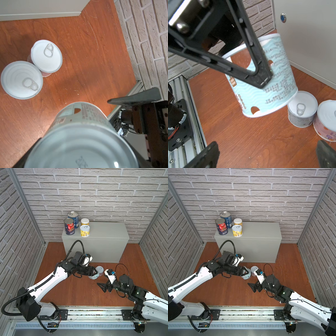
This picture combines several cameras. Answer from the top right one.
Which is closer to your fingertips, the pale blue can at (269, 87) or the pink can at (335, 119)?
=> the pale blue can
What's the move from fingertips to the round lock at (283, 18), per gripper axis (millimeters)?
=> right by 60mm; up by 132mm; forward by 348mm
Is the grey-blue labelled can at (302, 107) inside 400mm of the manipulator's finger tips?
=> yes
